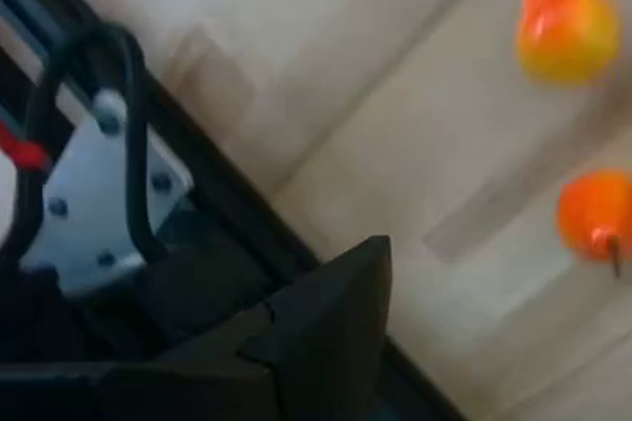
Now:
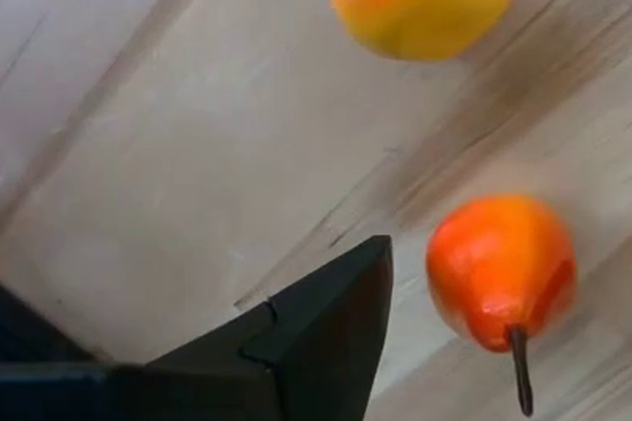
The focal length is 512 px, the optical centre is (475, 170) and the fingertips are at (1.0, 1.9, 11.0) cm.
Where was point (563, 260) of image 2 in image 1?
out of view
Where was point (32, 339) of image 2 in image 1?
[306, 259]
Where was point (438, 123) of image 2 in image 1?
[567, 124]
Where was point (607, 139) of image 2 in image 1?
out of view
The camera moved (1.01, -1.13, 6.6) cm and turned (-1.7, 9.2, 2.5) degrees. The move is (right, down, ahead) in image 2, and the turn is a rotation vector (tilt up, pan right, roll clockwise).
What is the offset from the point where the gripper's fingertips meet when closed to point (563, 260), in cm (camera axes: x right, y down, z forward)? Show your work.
In image 1: out of view, so can't triangulate
Depth ≈ 9.7 cm
Right of the camera = (x - centre x) * depth / focal length = (563 - 475) * 9.7 / 512 = 1.7 cm
Down from the camera = (y - centre y) * depth / focal length = (260 - 170) * 9.7 / 512 = 1.7 cm
Offset = (right, down, depth) - fingertips = (1.7, 1.7, 9.7) - (1.0, 1.9, 11.0) = (0.7, -0.2, -1.3) cm
Between the fingers? yes
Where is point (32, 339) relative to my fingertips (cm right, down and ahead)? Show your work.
In image 1: (306, 259)
Lens distortion: small
With the camera's turn undone = (306, 259) rotated by (1.7, -9.2, -2.5) degrees = (214, 259)
Disparity in x = 214 - 32 = 182 px
Pixels from centre = 214 - 475 = -261 px
Depth = (focal length * move right - pixels from centre * move ahead) / disparity = (512 * 1.01 - (-261) * 6.6) / 182 = (517.12 - (-1722.6)) / 182 = 2239.72 / 182 = 12.3 cm
Right of the camera ≈ -10.8 cm
Down from the camera ≈ 4.1 cm
Offset = (right, down, depth) - fingertips = (-10.8, 4.1, 12.3) - (1.0, 1.9, 11.0) = (-11.8, 2.2, 1.3) cm
Between the fingers? no
